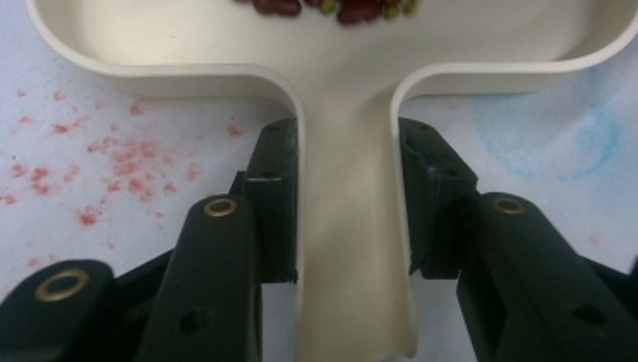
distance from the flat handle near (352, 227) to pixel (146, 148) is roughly 6.8 centimetres
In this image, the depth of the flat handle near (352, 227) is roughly 10.1 centimetres.
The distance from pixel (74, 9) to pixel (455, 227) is 12.0 centimetres.
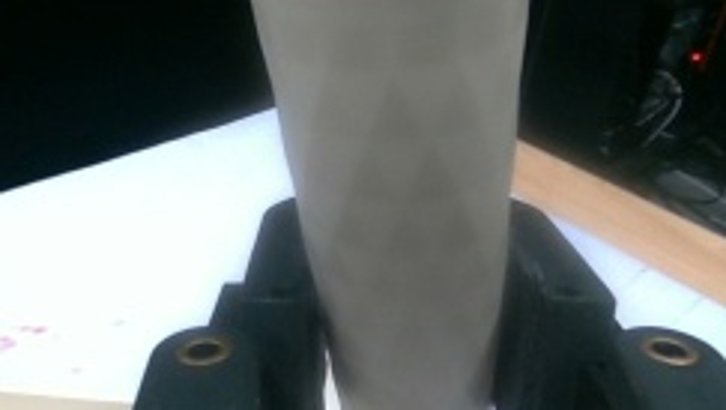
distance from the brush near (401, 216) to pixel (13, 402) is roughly 22.1 centimetres
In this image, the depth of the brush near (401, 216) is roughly 6.9 centimetres.
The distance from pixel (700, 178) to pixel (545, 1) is 83.9 centimetres.
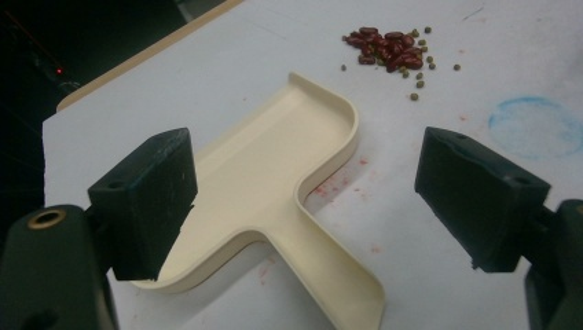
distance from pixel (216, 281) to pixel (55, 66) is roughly 188.7 centimetres
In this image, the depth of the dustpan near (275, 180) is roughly 20.2 centimetres.
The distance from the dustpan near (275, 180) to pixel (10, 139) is 129.3 centimetres.
